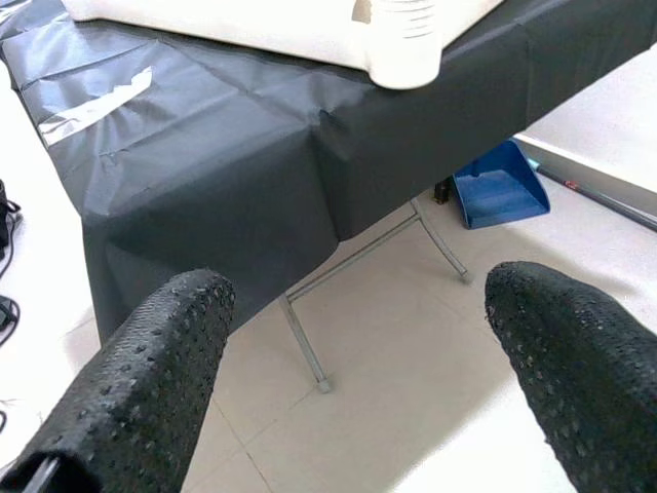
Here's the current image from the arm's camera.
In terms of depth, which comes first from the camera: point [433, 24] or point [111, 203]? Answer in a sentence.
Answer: The closer one is point [111, 203].
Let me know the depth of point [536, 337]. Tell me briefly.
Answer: 8.1 cm, roughly.
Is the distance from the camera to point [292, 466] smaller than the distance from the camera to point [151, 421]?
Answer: no
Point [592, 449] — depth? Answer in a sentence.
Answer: It's about 6.6 cm away.
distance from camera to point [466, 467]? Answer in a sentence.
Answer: It's roughly 79.0 cm from the lens.
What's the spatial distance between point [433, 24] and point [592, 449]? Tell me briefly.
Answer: Straight line: 30.5 cm.
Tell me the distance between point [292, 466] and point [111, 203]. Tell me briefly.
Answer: About 74.2 cm, straight-line.
